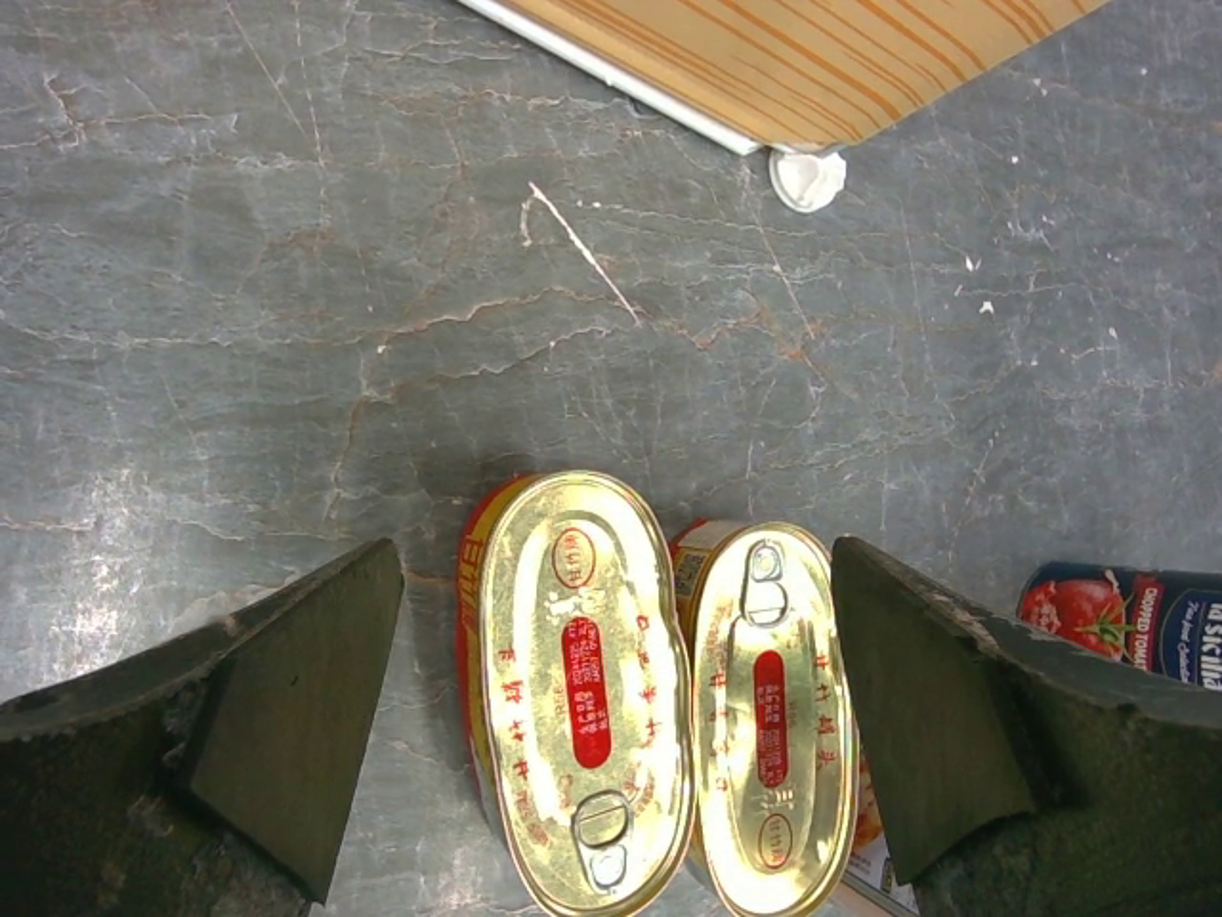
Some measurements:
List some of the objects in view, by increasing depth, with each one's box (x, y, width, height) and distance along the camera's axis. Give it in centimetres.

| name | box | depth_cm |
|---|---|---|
| gold oval tin can | [456, 472, 239, 445] | 24.1 |
| wooden board | [506, 0, 600, 147] | 27.2 |
| gold oval tin can | [672, 522, 187, 395] | 27.4 |
| chopped tomato can | [1018, 562, 204, 130] | 32.3 |
| white plastic cap | [769, 149, 79, 65] | 32.9 |

